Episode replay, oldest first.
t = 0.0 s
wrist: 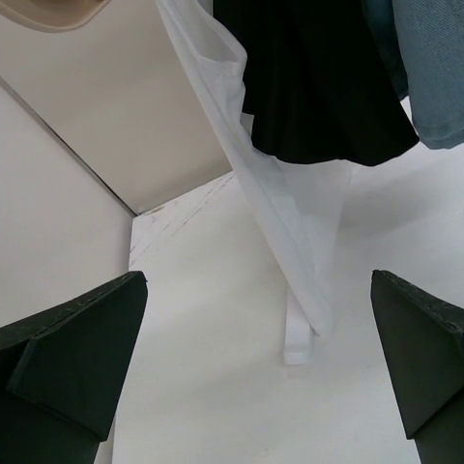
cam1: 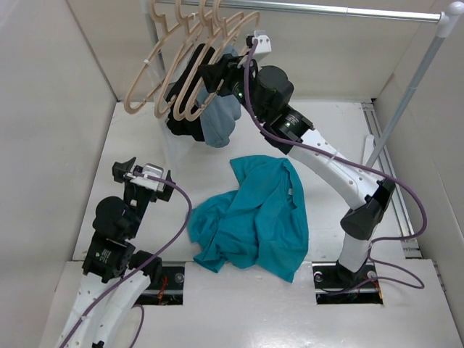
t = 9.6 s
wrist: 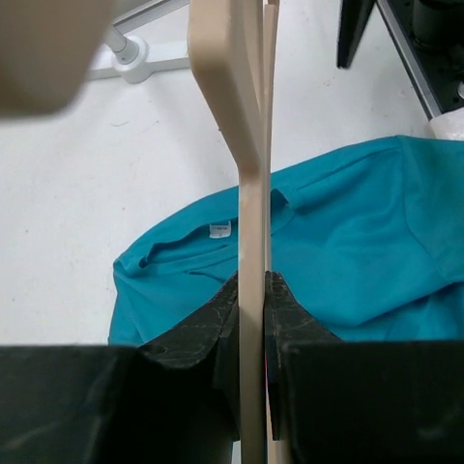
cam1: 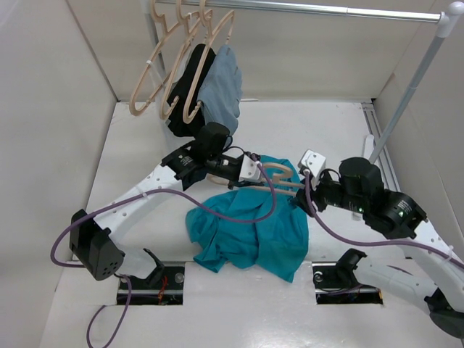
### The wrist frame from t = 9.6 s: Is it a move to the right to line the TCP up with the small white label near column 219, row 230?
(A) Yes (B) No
B

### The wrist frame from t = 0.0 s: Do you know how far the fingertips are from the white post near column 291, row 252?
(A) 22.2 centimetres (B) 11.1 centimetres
A

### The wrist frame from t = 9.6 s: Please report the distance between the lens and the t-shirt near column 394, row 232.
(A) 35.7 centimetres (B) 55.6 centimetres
A

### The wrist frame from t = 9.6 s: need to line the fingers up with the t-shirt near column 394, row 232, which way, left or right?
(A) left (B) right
B

